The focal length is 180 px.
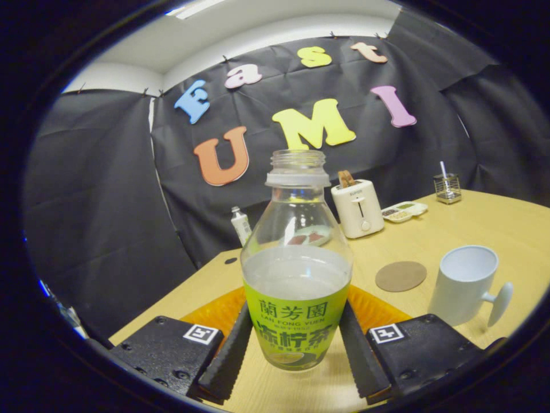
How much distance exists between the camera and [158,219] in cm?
83.9

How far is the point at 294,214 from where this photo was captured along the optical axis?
0.092 m

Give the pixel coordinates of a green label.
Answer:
(295,330)

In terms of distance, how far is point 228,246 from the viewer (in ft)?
3.007

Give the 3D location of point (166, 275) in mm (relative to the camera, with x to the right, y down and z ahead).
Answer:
(-562, 384, 750)

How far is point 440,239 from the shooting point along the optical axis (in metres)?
0.269

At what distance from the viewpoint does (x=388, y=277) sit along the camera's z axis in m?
0.247

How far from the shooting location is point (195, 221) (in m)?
0.933

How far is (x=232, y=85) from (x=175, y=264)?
1189 millimetres

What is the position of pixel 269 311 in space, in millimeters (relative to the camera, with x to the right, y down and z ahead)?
(-5, 62, 82)

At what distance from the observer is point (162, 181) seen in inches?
35.69

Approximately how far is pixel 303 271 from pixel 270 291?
0.066ft

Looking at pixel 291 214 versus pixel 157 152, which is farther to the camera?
pixel 157 152

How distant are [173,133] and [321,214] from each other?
1.178 meters

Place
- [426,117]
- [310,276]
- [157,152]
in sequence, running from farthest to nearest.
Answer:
[157,152]
[426,117]
[310,276]

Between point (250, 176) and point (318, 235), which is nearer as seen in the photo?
point (318, 235)

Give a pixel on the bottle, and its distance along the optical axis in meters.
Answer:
[296,269], 0.081 meters

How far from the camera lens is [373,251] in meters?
0.373

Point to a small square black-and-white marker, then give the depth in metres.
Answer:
(203,333), 0.063 metres

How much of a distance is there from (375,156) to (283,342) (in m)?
0.831
